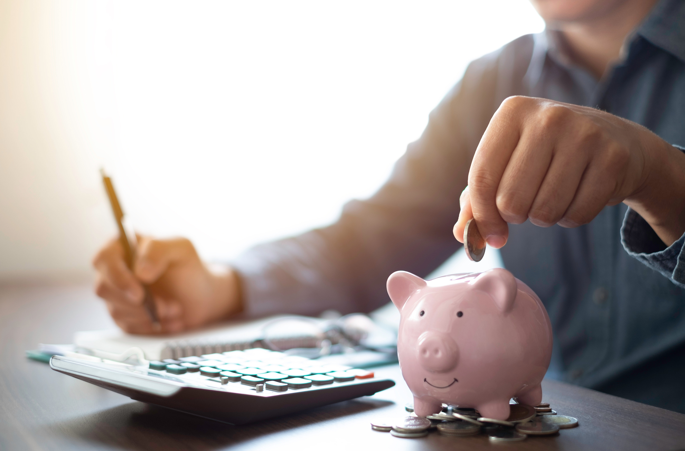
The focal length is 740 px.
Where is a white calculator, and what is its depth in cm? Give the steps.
Location: (231, 383)
Endpoints: (50, 364), (390, 386)
Apparent span = sqrt((390 - 50)^2 + (386 - 364)^2) = 341 px
Physical span ≈ 17.7 cm
Distance from the camera = focal length * physical span / apparent span = 740 * 17.7 / 341 = 38.4 cm
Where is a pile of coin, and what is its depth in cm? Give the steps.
Location: (478, 425)
Endpoints: (371, 425), (577, 421)
Apparent span = sqrt((577 - 371)^2 + (425 - 421)^2) = 206 px
Physical span ≈ 9.8 cm
Distance from the camera = focal length * physical span / apparent span = 740 * 9.8 / 206 = 35.2 cm
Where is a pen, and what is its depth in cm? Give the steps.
Location: (129, 245)
Endpoints: (101, 169), (157, 329)
Apparent span = sqrt((157 - 101)^2 + (329 - 169)^2) = 170 px
Physical span ≈ 14.5 cm
Distance from the camera = focal length * physical span / apparent span = 740 * 14.5 / 170 = 63.1 cm
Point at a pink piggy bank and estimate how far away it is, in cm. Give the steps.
Location: (471, 341)
Endpoints: (388, 292), (545, 371)
Apparent span = sqrt((545 - 388)^2 + (371 - 292)^2) = 176 px
Physical span ≈ 8.6 cm
Distance from the camera = focal length * physical span / apparent span = 740 * 8.6 / 176 = 36.2 cm
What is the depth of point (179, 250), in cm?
65.6
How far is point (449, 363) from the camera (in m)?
0.355
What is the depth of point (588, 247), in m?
0.681
